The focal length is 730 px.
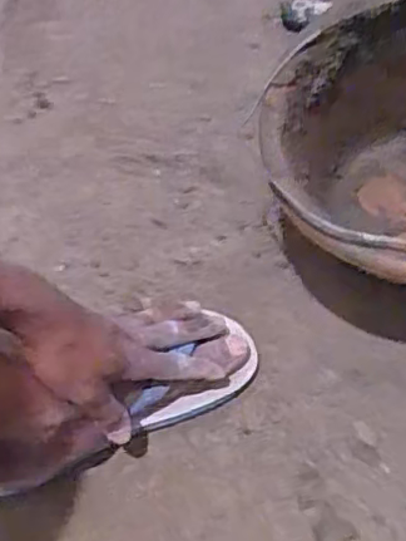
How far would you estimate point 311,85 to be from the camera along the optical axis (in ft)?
1.900

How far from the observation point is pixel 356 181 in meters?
0.686

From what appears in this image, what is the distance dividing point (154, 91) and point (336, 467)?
1.406 feet

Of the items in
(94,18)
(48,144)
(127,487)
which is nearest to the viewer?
(127,487)

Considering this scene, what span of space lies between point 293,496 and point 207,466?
0.074 meters

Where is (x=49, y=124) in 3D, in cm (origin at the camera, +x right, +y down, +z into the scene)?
(-15.8, -14.8, 76.6)

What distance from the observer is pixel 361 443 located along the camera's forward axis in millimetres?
590

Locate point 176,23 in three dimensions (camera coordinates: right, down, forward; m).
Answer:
(-0.029, -0.269, 0.821)

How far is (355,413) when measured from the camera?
1.974ft

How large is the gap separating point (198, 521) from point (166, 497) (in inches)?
1.29

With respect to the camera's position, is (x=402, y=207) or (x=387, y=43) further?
(x=402, y=207)

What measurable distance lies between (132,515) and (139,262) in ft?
0.739

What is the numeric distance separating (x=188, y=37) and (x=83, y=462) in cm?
47.0

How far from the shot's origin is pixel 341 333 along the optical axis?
2.099 ft

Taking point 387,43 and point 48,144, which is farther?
point 48,144

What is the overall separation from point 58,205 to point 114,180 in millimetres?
60

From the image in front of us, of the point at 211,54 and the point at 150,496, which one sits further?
the point at 211,54

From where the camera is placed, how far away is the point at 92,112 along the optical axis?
0.770 metres

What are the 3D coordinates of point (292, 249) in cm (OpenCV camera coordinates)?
(8.2, -1.9, 67.3)

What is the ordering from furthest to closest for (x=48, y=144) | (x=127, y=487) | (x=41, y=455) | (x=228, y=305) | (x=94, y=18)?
(x=94, y=18) → (x=48, y=144) → (x=228, y=305) → (x=127, y=487) → (x=41, y=455)

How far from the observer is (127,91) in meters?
0.778

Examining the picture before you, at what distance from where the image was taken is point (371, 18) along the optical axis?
0.567 metres

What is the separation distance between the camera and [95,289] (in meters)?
0.672
